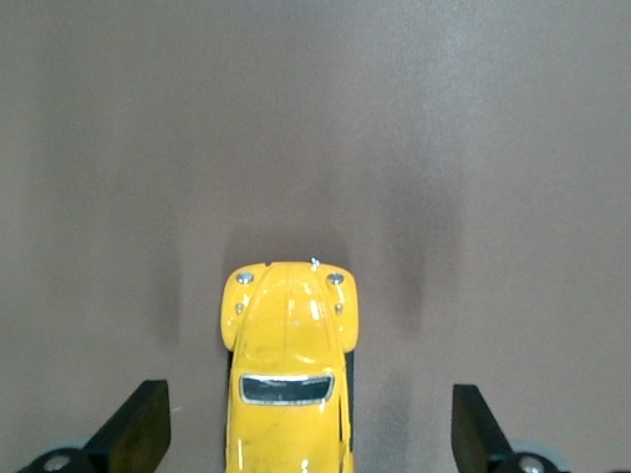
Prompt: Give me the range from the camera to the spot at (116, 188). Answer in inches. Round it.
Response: 7 inches

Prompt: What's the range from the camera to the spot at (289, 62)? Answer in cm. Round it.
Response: 18 centimetres

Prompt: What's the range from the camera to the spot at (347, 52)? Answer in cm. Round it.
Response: 18 centimetres

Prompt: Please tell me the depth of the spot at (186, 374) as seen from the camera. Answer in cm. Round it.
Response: 18 centimetres

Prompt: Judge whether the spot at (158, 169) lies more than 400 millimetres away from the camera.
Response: no

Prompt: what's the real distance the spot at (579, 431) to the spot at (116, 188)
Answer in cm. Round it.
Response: 20 centimetres

